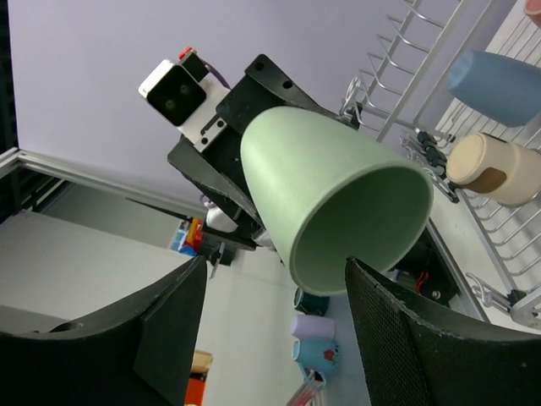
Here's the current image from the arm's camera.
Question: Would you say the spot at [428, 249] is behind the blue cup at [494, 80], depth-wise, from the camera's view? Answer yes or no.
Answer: Yes.

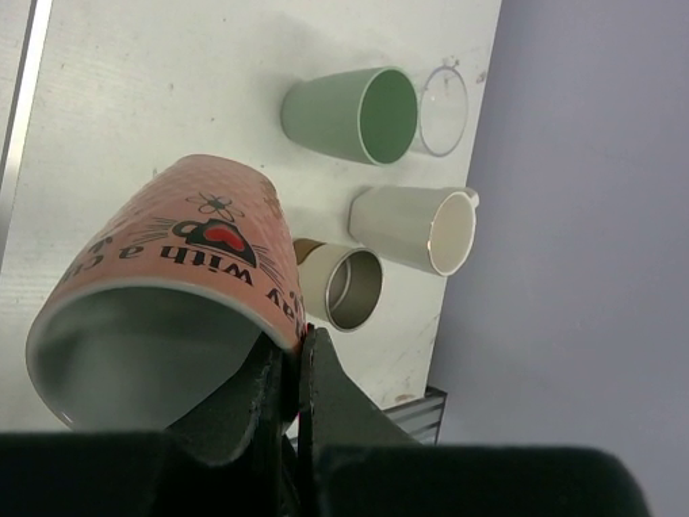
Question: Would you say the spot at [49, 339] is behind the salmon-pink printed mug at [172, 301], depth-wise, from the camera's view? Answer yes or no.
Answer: No.

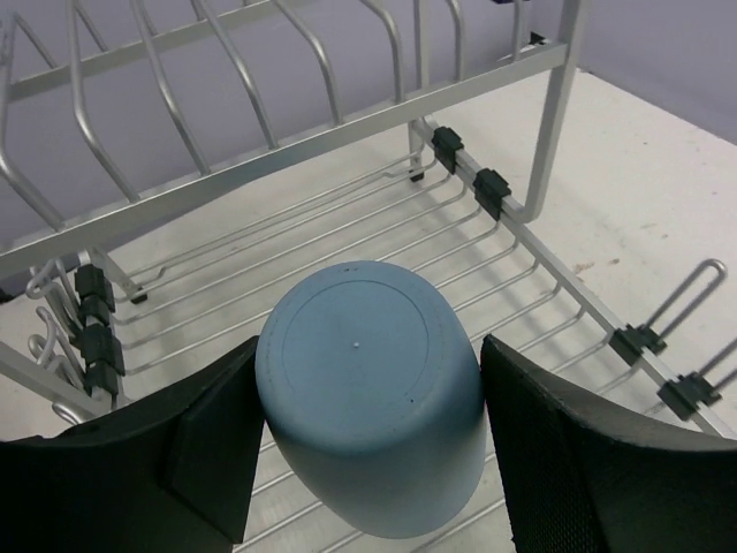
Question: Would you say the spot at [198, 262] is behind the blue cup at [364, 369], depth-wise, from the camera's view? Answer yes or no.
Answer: Yes.

